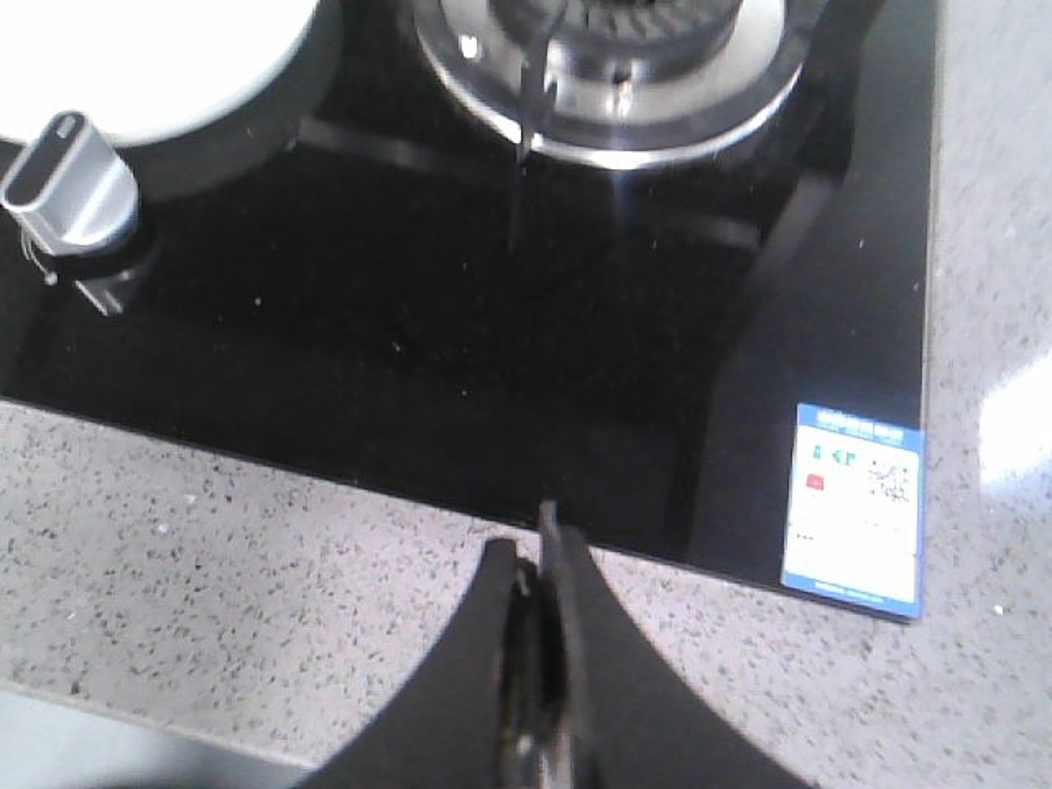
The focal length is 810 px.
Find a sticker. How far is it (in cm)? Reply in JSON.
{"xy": [855, 503], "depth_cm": 28.3}
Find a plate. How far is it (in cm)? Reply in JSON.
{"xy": [132, 50], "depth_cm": 33.6}
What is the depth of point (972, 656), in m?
0.272
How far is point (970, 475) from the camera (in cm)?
29.9
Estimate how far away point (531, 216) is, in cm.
32.2
